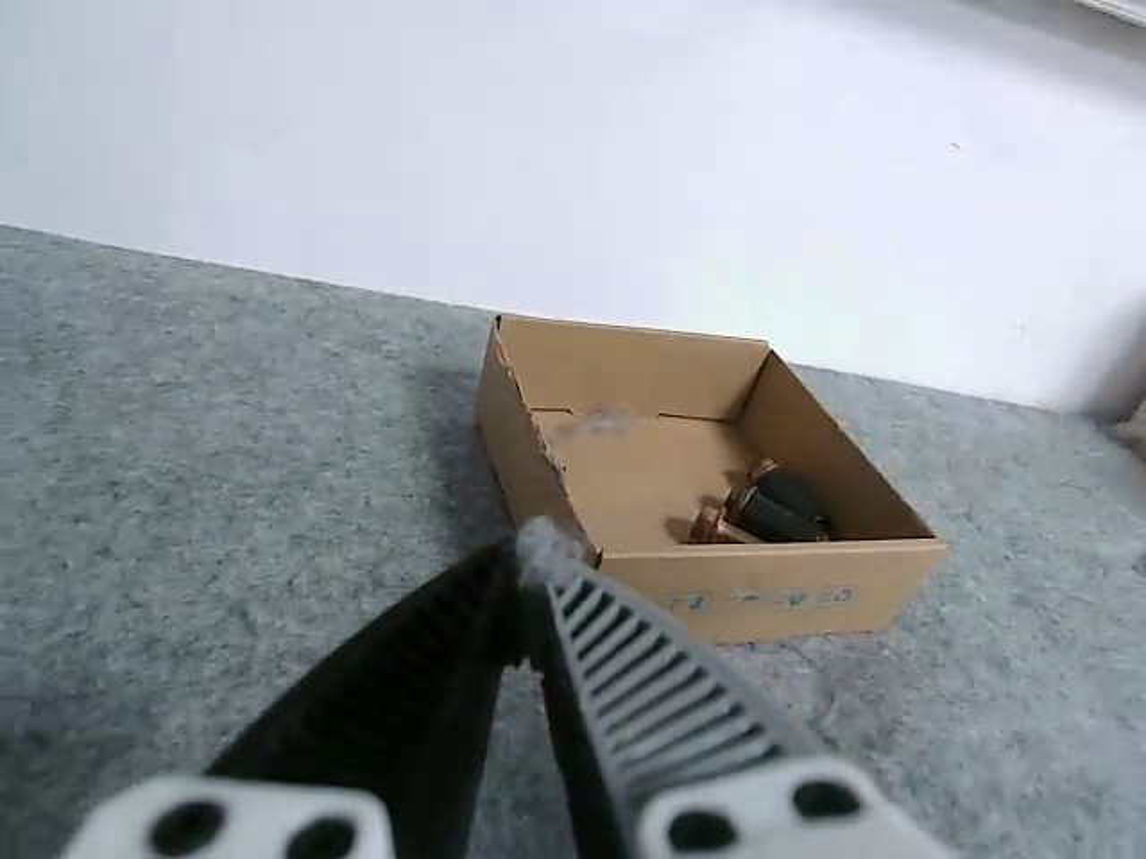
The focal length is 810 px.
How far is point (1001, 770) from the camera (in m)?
0.28
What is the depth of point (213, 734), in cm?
22.4
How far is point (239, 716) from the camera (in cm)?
23.1
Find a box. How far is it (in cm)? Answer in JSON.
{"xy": [609, 457], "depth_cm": 38.0}
